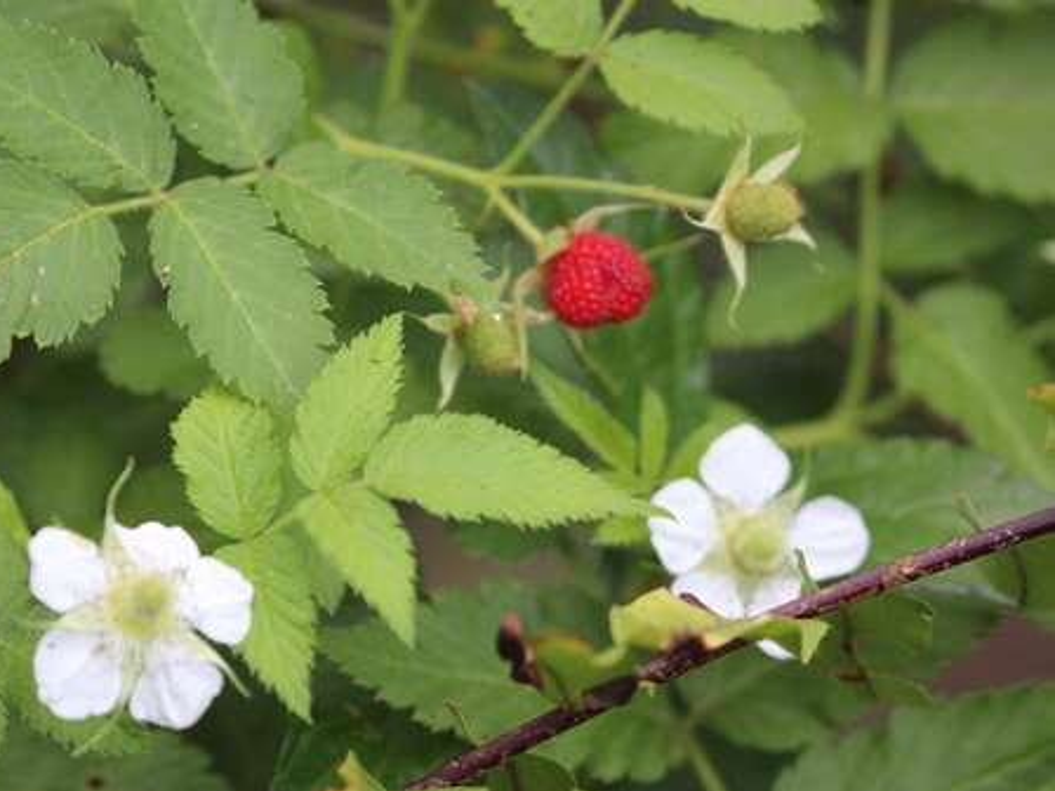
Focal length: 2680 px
1. 60cm — is the point at 985,347 closer than that to the camera?
1: No 2: Yes
2
2. 20cm — is the white flower @ 750,530 closer than that to the camera?
1: Yes 2: No
2
3. 20cm — is the white flower petal @ 684,528 closer than that to the camera?
1: Yes 2: No
2
4. 50cm — is the red raspberry fruit @ 596,281 closer than that to the camera?
1: Yes 2: No
1
